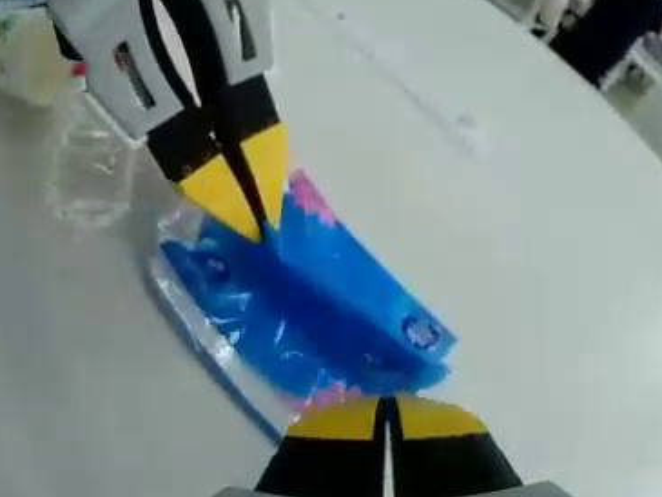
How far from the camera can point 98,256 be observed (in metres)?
0.171

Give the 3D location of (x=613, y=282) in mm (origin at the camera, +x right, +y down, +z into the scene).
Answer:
(258, 35, 284)

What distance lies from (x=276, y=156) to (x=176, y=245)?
68 millimetres

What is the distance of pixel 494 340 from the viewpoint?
214mm

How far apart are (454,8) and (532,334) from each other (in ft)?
2.063

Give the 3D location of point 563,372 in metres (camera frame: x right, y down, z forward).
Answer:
(0.151, 0.086, 0.213)

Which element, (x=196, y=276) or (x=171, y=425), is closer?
(x=171, y=425)

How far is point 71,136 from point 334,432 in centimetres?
23.5

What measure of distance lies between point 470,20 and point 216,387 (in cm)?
69.3

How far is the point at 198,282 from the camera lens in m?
0.175

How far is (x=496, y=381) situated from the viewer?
19.8 centimetres

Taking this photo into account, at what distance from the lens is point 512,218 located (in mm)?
283

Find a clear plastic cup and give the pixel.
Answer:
[91,165]

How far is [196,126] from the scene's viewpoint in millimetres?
130

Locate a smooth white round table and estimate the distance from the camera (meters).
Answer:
[557,292], 0.252 meters

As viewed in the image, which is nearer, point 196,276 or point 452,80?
point 196,276

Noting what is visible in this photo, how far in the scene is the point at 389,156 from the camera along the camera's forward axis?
27.7 centimetres

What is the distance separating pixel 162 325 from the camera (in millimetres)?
165

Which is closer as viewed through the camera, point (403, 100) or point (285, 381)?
point (285, 381)
